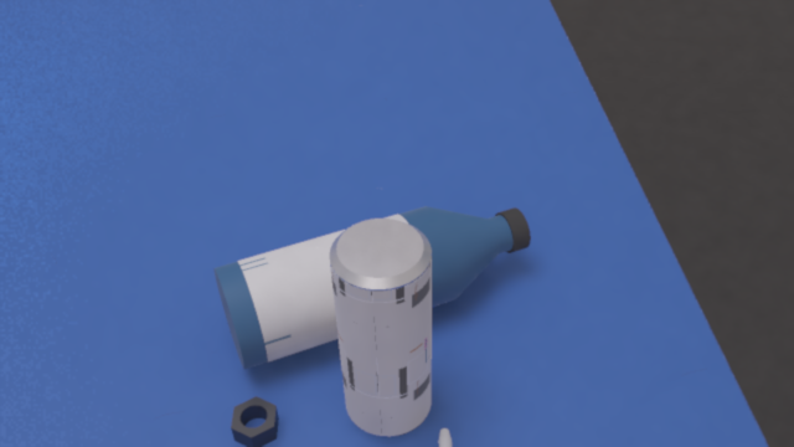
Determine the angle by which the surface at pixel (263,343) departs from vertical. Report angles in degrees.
8
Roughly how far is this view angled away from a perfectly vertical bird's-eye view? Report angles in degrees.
49
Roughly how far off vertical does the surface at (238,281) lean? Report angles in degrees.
84
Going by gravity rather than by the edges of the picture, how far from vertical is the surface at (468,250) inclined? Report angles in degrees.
33
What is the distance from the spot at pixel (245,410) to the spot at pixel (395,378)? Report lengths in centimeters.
10
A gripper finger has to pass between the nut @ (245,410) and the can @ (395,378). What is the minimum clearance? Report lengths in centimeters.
4
